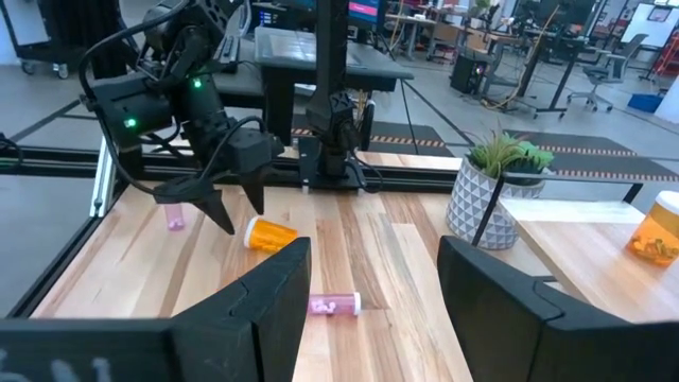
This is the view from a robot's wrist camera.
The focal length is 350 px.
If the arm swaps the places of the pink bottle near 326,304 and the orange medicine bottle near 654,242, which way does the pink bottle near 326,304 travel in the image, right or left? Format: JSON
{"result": "right"}
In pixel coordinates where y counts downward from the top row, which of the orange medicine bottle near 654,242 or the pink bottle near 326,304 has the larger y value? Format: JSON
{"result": "the pink bottle"}
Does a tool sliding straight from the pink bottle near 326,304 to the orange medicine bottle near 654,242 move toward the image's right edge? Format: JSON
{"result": "yes"}
